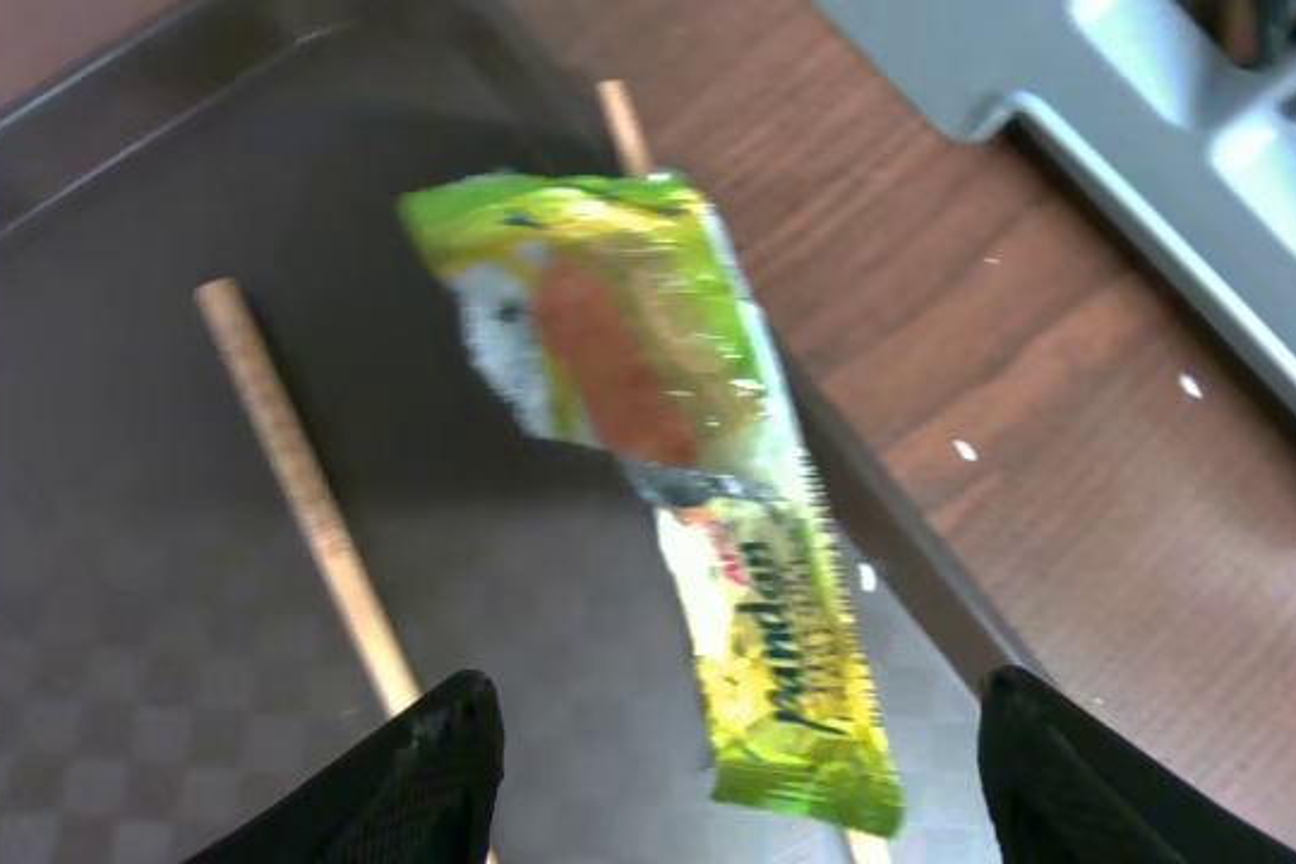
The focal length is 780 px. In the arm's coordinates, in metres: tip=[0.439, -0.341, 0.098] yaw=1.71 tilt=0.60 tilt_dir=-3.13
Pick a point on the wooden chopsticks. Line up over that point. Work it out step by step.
Wooden chopsticks: at (303, 495)
Going straight down, the gripper lands at: (702, 630)
Offset right in the image ≈ -0.097 m
Offset up in the image ≈ 0.031 m
Image right, in the arm's axes = (cos(yaw), sin(yaw)) = (cos(1.71), sin(1.71)) = (-0.139, 0.990)
Image up, in the arm's axes = (-sin(yaw), cos(yaw)) = (-0.990, -0.139)
Move = offset right × image right + offset up × image up = -0.097 × (-0.139, 0.990) + 0.031 × (-0.990, -0.139) = (-0.017, -0.100) m
Target = tip + move = (0.439, -0.341) + (-0.017, -0.100) = (0.422, -0.441) m
Length of the move = √((-0.017)² + (-0.100)²) = 0.101 m
Lined up before moving (within 0.02 m)? 0.101 ≥ 0.02, so no
